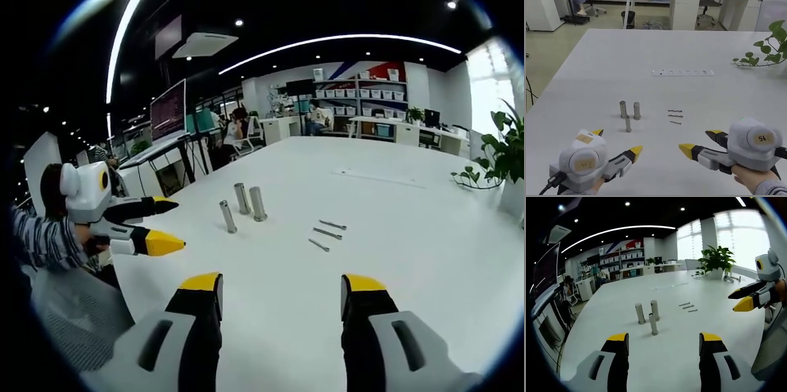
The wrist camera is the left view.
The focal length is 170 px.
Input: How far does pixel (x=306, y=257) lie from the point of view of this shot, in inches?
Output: 9.2 in
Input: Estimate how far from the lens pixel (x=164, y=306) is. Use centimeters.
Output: 17.2 cm
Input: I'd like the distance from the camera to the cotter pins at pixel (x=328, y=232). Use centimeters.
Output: 26.9 cm
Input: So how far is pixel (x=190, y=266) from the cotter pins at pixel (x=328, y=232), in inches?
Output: 9.1 in
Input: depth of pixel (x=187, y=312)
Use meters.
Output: 0.062 m
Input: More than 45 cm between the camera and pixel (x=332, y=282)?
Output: no
